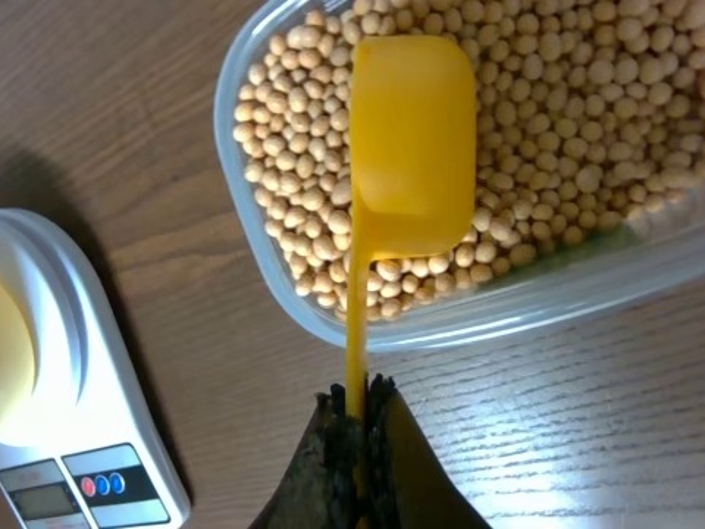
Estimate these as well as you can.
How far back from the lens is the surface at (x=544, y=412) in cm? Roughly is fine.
21
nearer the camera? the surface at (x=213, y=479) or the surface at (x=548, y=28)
surface at (x=548, y=28)
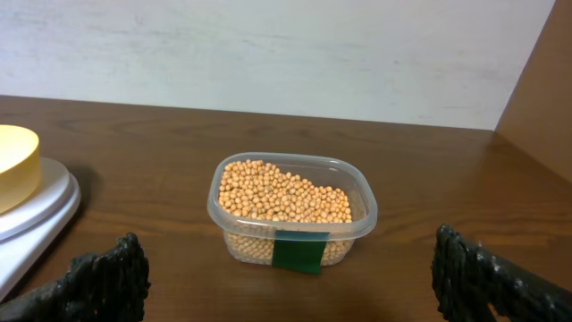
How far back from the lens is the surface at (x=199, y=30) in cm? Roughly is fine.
53
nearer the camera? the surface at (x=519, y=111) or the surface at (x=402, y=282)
surface at (x=402, y=282)
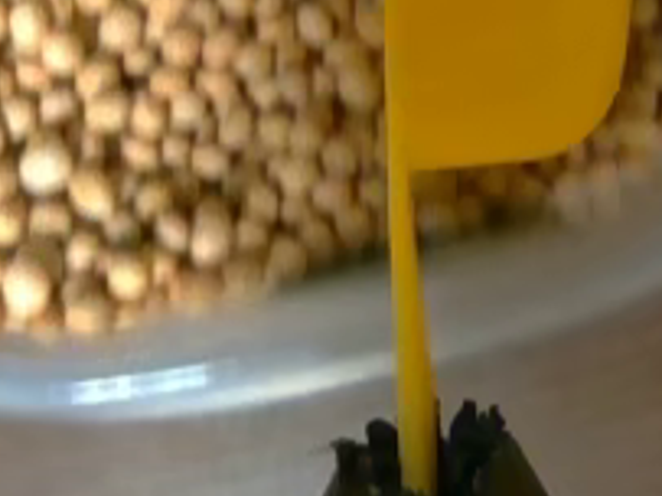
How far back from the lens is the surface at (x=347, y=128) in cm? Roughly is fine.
17
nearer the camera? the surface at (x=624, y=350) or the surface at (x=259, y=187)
surface at (x=259, y=187)
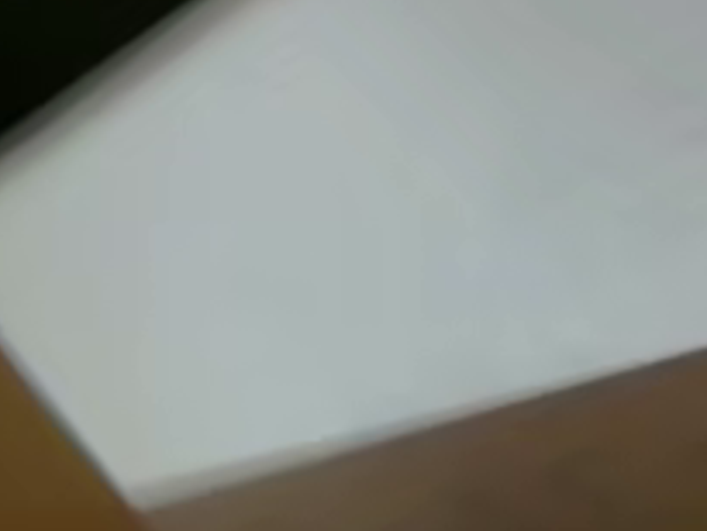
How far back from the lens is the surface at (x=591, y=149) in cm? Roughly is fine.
71
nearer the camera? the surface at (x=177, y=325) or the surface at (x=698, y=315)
surface at (x=698, y=315)
